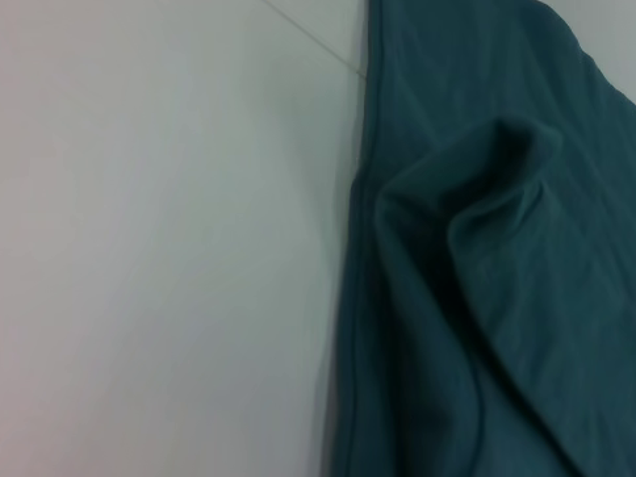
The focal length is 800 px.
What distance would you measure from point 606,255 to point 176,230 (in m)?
0.248

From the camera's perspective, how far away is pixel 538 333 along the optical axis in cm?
25.4

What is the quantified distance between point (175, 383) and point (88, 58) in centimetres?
9.5

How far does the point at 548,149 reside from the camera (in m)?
0.228

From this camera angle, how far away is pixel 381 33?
1.107 feet

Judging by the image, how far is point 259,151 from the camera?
0.836ft

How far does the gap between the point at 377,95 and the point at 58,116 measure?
14.0cm

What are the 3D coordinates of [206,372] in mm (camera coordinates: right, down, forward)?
(-28, 33, 201)

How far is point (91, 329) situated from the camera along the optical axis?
18.6cm

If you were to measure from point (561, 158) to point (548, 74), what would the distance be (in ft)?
0.219

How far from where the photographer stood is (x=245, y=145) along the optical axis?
25.2 centimetres

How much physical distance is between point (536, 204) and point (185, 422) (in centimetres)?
12.3

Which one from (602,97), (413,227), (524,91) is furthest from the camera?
(602,97)

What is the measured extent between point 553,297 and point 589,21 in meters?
0.369

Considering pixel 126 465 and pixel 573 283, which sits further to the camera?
pixel 573 283

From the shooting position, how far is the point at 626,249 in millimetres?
410

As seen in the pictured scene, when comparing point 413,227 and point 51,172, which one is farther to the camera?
point 413,227

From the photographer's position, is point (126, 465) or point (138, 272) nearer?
point (126, 465)

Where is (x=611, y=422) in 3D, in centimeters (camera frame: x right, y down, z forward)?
(11.5, 7.2, 31.2)

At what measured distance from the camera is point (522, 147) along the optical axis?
23.1 cm

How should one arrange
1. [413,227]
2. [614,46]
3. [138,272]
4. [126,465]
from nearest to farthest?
[126,465], [138,272], [413,227], [614,46]

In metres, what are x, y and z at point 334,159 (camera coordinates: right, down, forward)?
(0.006, -0.028, 0.280)

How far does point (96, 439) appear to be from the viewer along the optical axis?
0.174 metres
